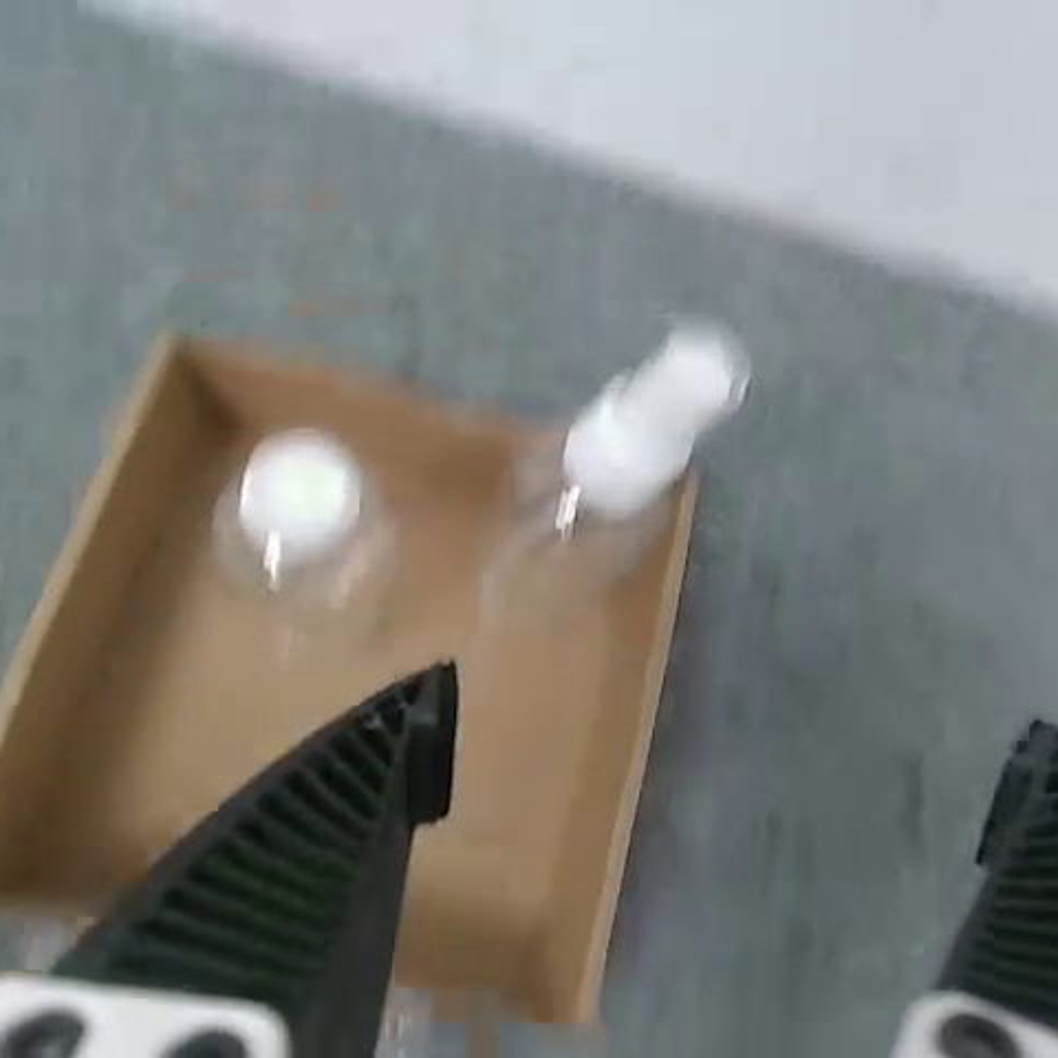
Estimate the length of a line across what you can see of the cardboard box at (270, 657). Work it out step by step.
Physical size ≈ 15.8 cm
Edge pixels: (36, 610), (649, 735)
Size in the image = sqrt((649 - 36)^2 + (735 - 610)^2) = 626 px
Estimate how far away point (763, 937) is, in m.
0.307
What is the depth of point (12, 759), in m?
0.243
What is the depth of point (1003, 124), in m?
0.340
